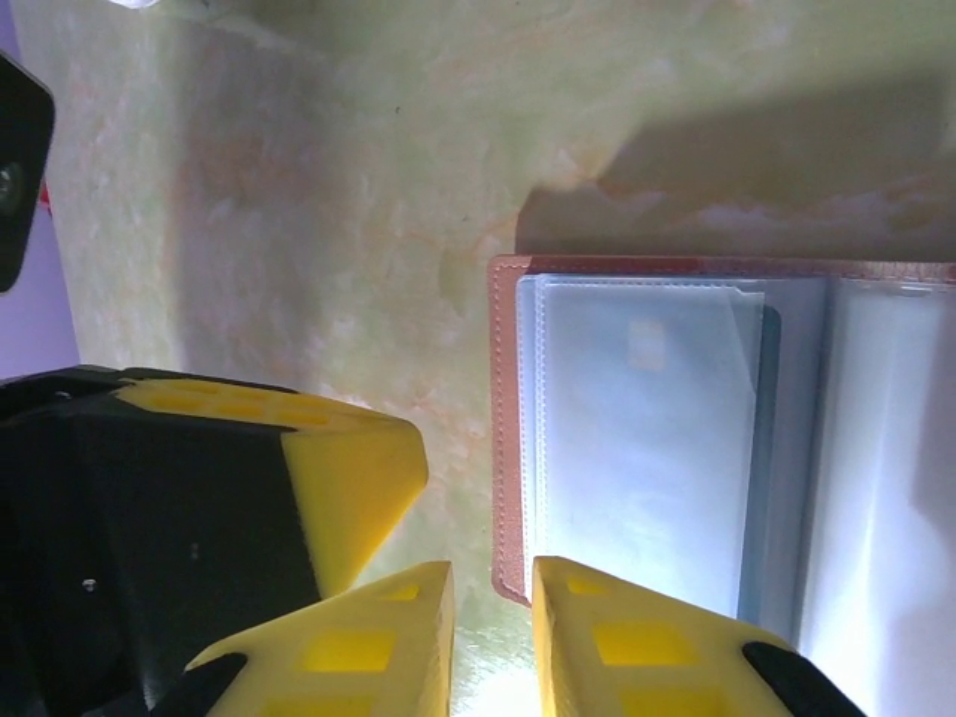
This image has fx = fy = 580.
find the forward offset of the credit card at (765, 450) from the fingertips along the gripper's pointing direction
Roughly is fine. 25 millimetres
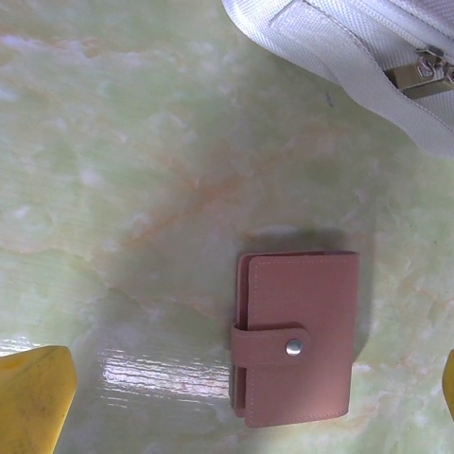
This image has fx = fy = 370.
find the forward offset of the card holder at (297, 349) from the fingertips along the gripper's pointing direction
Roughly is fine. 84 millimetres
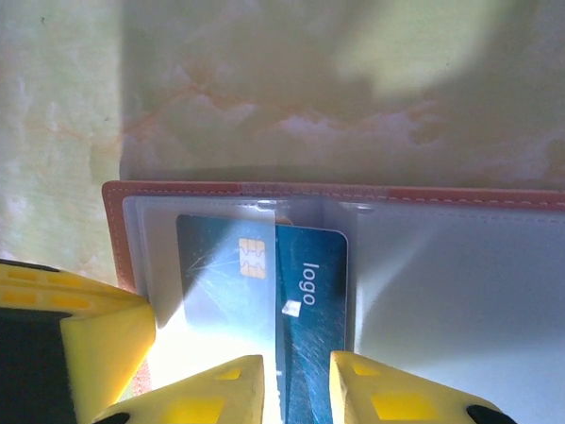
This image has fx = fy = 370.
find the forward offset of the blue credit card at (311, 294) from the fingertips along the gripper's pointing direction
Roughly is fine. 13 millimetres
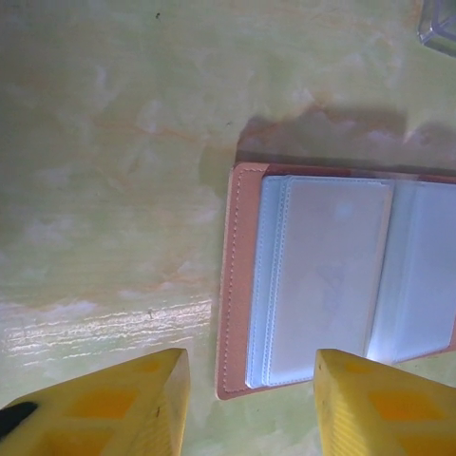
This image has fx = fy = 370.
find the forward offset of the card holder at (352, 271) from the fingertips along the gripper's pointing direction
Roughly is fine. 73 millimetres
